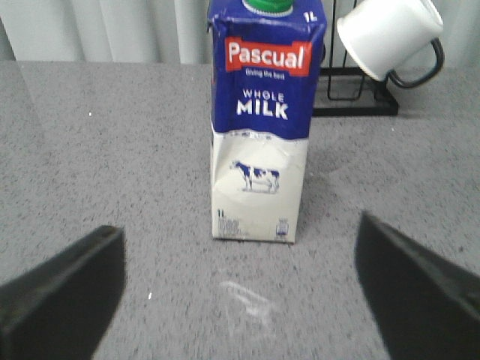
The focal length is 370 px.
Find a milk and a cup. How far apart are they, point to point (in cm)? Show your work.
Milk: pixel (267, 54), depth: about 22.7 cm
Cup: pixel (382, 31), depth: about 40.8 cm
Difference in the image plane: about 16.0 cm
Depth difference = 40.8 - 22.7 = 18.1 cm
Total distance = sqrt(difference in the image plane^2 + depth difference^2) = sqrt(16.0^2 + 18.1^2) = 24.2 cm
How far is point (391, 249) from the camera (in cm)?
8.9
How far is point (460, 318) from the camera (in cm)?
6.6
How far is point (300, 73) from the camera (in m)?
0.229
